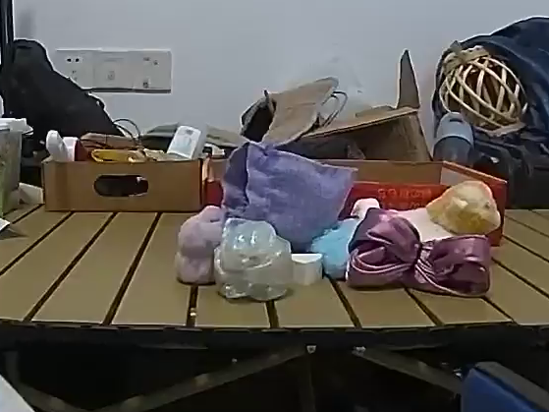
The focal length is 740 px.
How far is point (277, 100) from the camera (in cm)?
129.5
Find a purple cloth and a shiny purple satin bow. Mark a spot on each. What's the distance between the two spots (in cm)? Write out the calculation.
Purple cloth: pixel (278, 187), depth ≈ 61.8 cm
Shiny purple satin bow: pixel (387, 254), depth ≈ 59.2 cm
Difference across the image ≈ 10.4 cm
Depth difference = 61.8 − 59.2 = 2.6 cm
Total distance = √(difference across the image² + depth difference²) = √(10.4² + 2.6²) = 10.7 cm
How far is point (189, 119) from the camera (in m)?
1.560
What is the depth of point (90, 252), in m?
0.722
